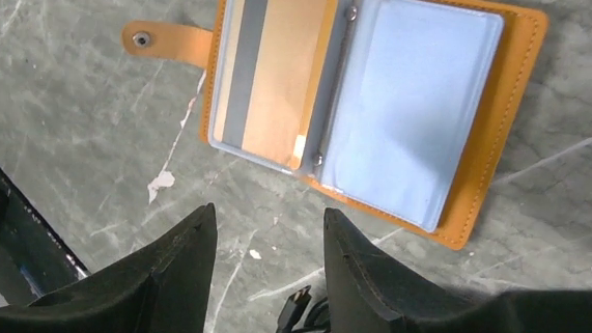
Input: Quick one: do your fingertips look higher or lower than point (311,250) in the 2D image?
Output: higher
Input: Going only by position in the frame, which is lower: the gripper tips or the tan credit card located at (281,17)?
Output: the gripper tips
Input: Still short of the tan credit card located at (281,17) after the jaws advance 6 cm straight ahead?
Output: yes
